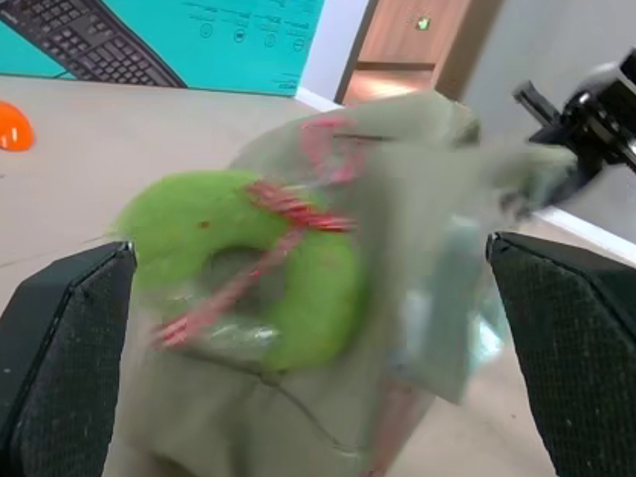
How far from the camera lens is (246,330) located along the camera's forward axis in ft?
0.61

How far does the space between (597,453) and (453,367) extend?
114 mm

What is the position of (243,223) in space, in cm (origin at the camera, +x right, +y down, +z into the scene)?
(-2.3, -0.4, 18.2)

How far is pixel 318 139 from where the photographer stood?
20.2 cm

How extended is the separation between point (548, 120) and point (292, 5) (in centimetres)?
52.0

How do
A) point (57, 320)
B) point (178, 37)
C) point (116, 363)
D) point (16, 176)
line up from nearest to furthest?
1. point (57, 320)
2. point (116, 363)
3. point (16, 176)
4. point (178, 37)

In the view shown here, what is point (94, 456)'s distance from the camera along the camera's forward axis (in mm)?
77

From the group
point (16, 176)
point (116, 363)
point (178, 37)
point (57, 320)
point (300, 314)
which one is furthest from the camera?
point (178, 37)

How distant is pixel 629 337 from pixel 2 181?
442mm

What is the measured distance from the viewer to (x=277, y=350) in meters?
0.19

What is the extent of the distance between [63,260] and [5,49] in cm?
61.1

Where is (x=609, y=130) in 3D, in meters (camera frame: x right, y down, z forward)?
(0.185, -0.069, 0.400)

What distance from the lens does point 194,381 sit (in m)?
0.21

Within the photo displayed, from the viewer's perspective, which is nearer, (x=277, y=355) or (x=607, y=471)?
(x=607, y=471)

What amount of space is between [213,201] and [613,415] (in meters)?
0.13

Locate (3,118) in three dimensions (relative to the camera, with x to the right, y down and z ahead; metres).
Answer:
(-0.258, -0.099, 0.470)

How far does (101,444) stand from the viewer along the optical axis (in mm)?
81

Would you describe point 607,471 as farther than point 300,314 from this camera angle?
No

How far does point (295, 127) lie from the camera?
0.682 ft

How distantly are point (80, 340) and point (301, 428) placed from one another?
0.465 feet

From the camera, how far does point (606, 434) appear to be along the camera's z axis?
0.07 m

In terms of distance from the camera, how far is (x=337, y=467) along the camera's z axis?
0.20m

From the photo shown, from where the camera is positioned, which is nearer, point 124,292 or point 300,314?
point 124,292
